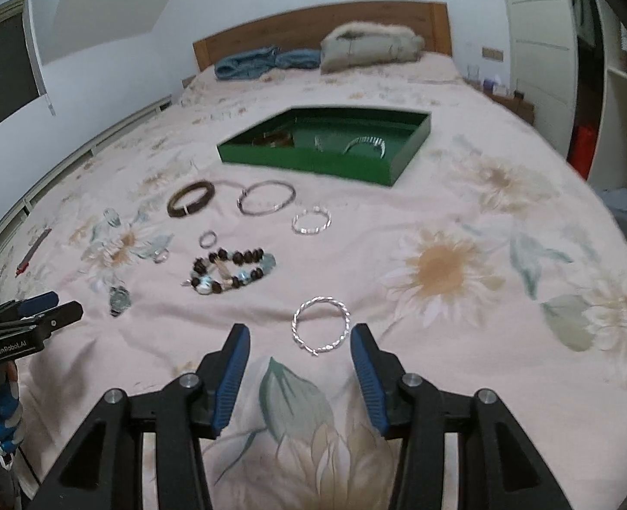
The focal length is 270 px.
From where the picture was taken, the open green tray at pixel (360, 169) is about 28.7cm away.
The range from the camera to pixel (160, 349) is 17.8cm.
Between pixel (509, 122) and the grey pillow at pixel (368, 45), the lens is nearest to pixel (509, 122).
Of pixel (494, 292) and pixel (120, 299), the shallower in depth is pixel (494, 292).
From the viewpoint of this photo, pixel (246, 474) is 10.9cm away.
